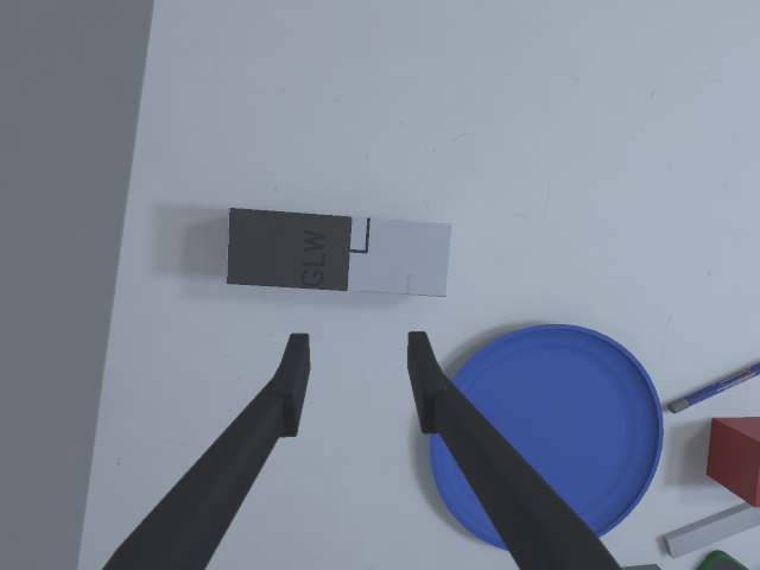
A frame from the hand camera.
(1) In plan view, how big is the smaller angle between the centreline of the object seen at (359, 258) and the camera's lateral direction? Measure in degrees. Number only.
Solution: 4
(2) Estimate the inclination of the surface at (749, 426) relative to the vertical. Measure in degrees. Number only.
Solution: 0
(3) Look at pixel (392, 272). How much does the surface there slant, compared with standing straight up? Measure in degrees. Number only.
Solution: 90
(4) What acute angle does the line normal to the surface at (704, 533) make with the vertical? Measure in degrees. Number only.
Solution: 1
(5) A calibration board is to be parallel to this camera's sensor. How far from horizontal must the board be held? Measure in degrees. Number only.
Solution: 9
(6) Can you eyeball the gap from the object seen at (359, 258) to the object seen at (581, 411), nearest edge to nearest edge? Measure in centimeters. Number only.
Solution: 5.2
